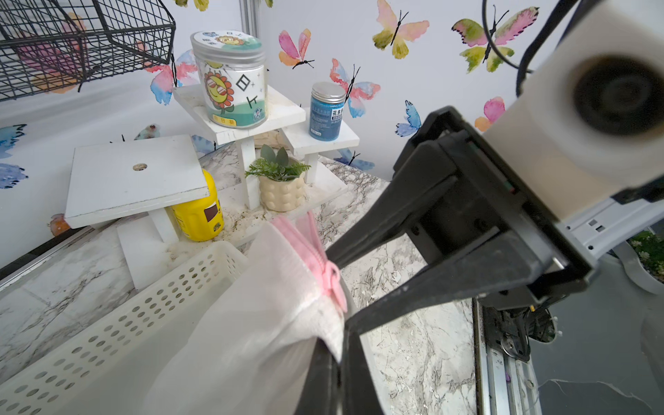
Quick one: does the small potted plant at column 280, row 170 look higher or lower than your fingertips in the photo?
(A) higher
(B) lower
A
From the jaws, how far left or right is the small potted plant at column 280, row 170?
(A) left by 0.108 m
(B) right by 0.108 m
A
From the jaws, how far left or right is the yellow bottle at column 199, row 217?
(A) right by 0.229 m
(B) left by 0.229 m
B
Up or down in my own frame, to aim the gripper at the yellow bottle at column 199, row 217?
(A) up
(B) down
B
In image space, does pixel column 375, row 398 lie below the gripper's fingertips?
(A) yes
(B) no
A
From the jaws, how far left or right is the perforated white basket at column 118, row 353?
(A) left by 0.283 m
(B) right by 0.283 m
A
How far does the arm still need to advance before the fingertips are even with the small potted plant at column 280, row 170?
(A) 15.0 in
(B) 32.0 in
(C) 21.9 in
A
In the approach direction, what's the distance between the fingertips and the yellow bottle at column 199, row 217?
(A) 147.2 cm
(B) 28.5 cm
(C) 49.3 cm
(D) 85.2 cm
B
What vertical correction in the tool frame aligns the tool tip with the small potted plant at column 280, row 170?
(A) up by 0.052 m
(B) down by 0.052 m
B
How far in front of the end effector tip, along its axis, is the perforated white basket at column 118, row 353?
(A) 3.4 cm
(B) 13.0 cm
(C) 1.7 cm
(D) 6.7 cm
B
